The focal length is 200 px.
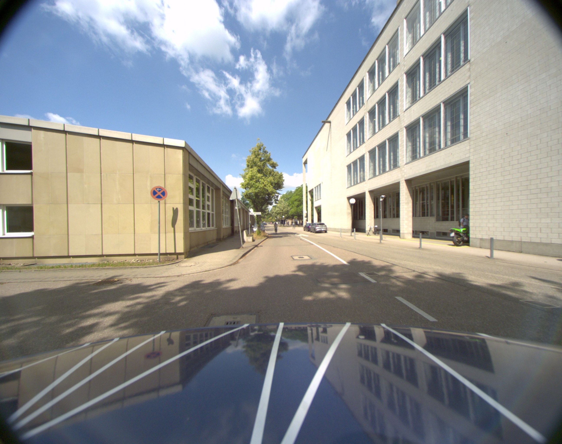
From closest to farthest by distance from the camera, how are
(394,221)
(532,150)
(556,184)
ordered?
(556,184)
(532,150)
(394,221)

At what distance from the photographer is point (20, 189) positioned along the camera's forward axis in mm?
7665

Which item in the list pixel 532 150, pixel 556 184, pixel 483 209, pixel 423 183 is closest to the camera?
pixel 556 184

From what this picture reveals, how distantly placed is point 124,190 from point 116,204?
2.12 ft

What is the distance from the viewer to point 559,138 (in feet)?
24.4

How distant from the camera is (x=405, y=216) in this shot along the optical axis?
15.6 m

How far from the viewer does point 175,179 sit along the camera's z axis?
8258 mm

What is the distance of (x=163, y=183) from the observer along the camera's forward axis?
8216 mm

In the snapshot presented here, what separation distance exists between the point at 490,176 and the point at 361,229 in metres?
18.3

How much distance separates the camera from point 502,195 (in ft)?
30.3

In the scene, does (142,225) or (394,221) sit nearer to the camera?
(142,225)

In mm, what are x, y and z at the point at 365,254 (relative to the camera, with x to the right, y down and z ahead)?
(3873, 1417, 9192)

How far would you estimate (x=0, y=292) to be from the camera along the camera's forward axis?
518 cm

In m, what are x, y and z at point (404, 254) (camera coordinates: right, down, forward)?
(5.81, 1.43, 9.37)

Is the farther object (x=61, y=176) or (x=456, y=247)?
(x=456, y=247)

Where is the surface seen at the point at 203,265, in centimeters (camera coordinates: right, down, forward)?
(-311, 166, 785)

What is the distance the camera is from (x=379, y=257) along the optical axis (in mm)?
8393

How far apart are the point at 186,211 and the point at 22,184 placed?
607cm

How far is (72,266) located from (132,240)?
247 centimetres

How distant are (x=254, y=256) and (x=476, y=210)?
11870 mm

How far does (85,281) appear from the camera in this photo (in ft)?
19.9

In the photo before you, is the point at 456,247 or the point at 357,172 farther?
the point at 357,172

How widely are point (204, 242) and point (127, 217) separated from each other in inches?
186
